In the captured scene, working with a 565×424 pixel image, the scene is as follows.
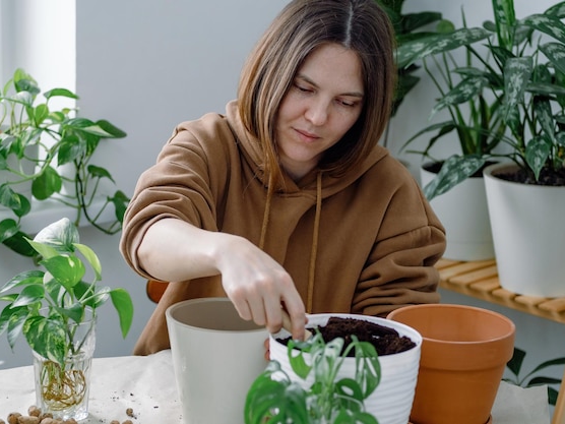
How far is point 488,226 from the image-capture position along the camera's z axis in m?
2.13

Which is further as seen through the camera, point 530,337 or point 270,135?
point 530,337

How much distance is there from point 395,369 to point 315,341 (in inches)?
3.9

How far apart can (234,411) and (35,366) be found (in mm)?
261

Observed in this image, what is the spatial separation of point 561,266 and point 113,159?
3.32ft

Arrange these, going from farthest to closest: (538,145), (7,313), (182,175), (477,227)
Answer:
1. (477,227)
2. (538,145)
3. (182,175)
4. (7,313)

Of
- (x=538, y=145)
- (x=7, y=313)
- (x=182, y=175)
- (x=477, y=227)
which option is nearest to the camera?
(x=7, y=313)

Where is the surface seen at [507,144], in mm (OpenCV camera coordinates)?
(555, -165, 2228)

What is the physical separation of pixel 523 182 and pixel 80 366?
1128mm

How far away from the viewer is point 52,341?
41.1 inches

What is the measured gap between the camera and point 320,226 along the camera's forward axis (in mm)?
1523

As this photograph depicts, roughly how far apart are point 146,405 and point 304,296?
1.52 ft

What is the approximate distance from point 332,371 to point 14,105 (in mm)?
1385

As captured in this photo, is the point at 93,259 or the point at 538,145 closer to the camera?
the point at 93,259

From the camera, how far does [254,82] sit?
4.58ft

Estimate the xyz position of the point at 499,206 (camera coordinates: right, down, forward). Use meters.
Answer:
(0.46, -0.01, 1.91)

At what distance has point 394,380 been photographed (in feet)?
2.82

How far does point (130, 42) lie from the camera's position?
6.63 ft

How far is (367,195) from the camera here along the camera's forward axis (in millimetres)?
1519

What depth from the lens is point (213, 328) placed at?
1091mm

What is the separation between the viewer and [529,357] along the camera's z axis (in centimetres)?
226

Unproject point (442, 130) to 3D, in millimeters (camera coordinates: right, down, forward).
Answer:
(393, -200, 2219)

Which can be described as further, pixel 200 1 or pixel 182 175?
pixel 200 1
